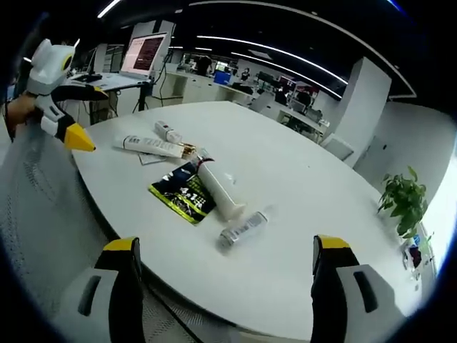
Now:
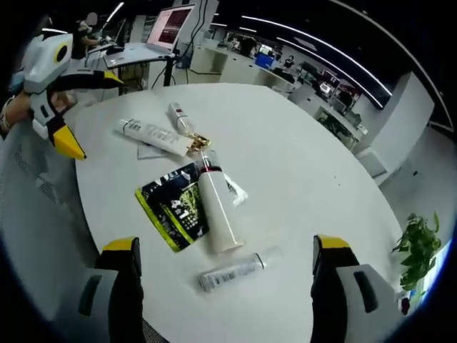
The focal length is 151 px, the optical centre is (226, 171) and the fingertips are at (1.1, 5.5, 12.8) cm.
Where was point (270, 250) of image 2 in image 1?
[268, 208]
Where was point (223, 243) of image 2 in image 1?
[231, 207]
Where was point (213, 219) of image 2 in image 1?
[218, 193]
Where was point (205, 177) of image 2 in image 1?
[202, 167]
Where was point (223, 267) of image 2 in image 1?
[237, 223]
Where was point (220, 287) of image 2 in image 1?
[238, 240]
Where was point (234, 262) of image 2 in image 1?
[243, 221]
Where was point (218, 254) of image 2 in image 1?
[228, 220]
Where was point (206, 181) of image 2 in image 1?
[204, 170]
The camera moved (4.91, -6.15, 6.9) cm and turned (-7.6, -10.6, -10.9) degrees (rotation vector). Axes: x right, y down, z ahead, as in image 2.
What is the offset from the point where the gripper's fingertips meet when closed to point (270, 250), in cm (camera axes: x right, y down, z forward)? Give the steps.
In image 1: (268, 208)
Lens distortion: too large to triangulate
Estimated depth ≈ 18.9 cm
Right of the camera ≈ 6.3 cm
Down from the camera ≈ 11.3 cm
From the fingertips = (right, down, depth) − fingertips = (6.3, 11.3, 18.9) − (1.1, 5.5, 12.8) = (5.2, 5.8, 6.1) cm
Between the fingers? no
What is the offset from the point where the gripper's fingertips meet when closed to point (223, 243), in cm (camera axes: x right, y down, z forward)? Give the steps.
In image 1: (231, 207)
Lens distortion: too large to triangulate
Estimated depth ≈ 17.5 cm
Right of the camera ≈ -0.3 cm
Down from the camera ≈ 9.0 cm
From the fingertips = (right, down, depth) − fingertips = (-0.3, 9.0, 17.5) − (1.1, 5.5, 12.8) = (-1.4, 3.5, 4.7) cm
Between the fingers? no
